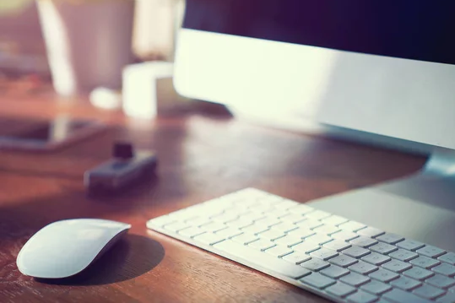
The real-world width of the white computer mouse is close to 46 mm.
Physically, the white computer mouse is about 99 mm in length.
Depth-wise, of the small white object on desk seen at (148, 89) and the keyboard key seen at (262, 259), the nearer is the keyboard key.
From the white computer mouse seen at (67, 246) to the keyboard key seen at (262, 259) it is 162 mm.
